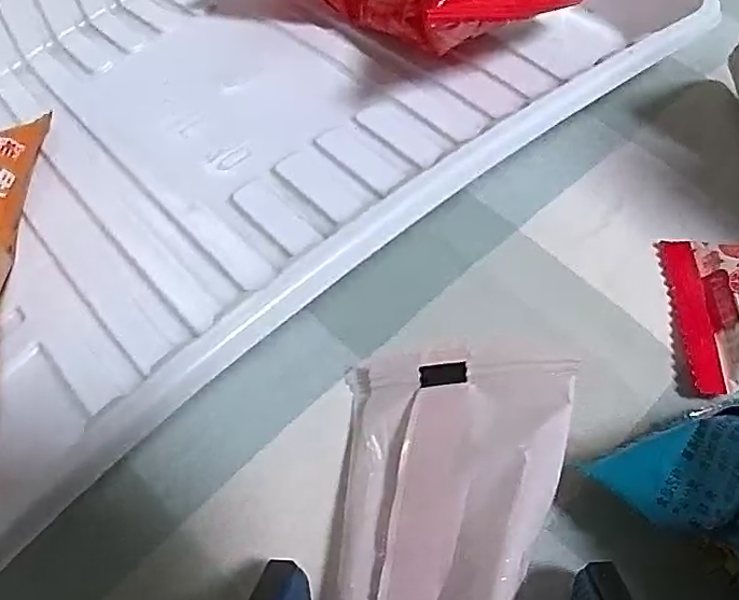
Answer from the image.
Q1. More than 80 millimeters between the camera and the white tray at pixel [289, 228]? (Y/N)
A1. Y

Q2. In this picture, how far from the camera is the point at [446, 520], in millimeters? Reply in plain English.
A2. The range from the camera to the point at [446, 520] is 116 millimeters.

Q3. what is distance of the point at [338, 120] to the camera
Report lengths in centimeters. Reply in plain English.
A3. The distance from the camera to the point at [338, 120] is 18.8 centimeters.

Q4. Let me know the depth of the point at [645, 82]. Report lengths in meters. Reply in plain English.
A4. The depth of the point at [645, 82] is 0.196 meters.

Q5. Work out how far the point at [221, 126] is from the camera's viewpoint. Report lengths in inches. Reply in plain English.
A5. The point at [221, 126] appears at a camera distance of 7.5 inches.

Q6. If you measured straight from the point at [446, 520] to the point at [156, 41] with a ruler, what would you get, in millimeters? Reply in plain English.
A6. The distance of the point at [446, 520] from the point at [156, 41] is about 192 millimeters.

